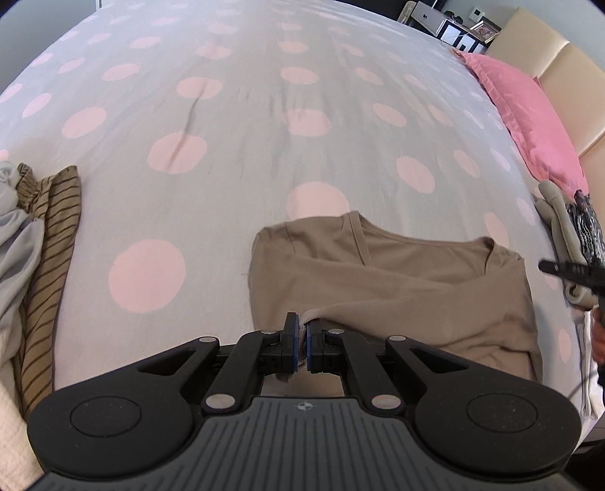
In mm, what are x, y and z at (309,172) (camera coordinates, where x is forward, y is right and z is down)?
(329, 5, -95)

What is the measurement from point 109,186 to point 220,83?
0.805 feet

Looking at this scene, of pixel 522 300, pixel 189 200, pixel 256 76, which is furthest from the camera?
pixel 256 76

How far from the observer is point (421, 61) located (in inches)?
28.81

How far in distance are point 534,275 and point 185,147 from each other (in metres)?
0.595

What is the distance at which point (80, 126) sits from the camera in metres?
0.271

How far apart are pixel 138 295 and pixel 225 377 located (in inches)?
7.44

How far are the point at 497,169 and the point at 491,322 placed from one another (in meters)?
0.414

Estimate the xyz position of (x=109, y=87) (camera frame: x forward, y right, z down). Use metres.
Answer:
(0.319, -0.320, -0.271)

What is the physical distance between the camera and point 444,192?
40.0 centimetres

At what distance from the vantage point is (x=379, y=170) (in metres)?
0.371

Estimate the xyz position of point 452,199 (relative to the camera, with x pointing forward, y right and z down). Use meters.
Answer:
(0.399, 0.234, -0.084)

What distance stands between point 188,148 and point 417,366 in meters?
0.322

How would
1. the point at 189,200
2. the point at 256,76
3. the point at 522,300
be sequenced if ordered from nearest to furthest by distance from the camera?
the point at 189,200 → the point at 522,300 → the point at 256,76

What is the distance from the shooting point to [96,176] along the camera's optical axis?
0.249 meters

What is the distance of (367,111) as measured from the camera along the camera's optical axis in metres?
0.441

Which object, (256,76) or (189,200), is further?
(256,76)

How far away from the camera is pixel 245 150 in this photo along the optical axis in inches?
12.56

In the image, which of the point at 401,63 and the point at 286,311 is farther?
the point at 401,63

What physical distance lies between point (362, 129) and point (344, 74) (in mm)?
196

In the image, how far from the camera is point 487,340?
0.283 m

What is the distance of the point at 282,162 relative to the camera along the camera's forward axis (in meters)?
0.326

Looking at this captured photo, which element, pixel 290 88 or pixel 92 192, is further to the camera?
pixel 290 88
